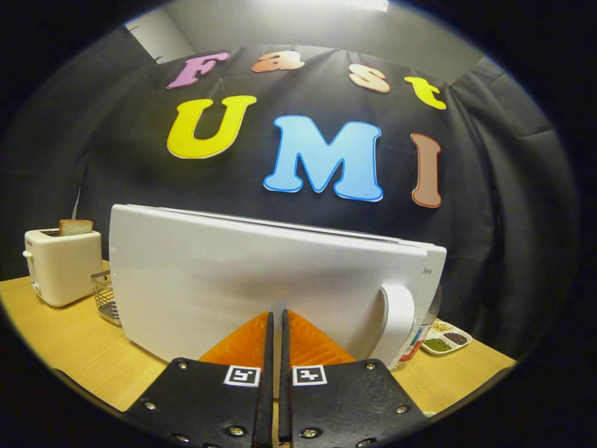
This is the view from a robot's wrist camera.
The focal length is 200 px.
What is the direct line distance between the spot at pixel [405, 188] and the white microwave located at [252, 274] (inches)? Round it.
23 inches
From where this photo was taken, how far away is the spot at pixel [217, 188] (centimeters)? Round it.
54 centimeters
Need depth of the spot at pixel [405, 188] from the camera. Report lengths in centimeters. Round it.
56 centimeters
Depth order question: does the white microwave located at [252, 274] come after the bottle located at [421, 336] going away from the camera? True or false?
false
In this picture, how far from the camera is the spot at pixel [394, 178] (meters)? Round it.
0.56 meters
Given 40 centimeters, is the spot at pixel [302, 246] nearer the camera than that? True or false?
true
